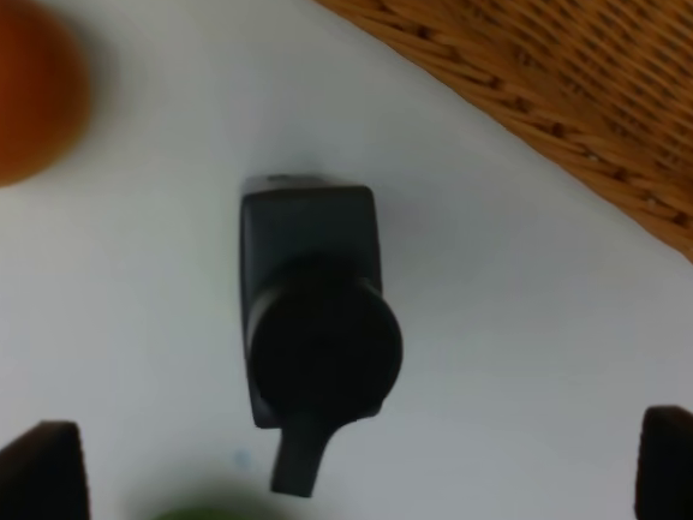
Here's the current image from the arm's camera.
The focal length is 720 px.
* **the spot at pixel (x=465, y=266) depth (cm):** 29.6
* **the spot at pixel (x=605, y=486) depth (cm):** 32.1
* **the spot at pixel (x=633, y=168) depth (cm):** 22.6
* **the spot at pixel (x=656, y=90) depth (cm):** 27.7
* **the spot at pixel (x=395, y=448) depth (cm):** 30.1
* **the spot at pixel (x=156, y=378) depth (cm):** 28.1
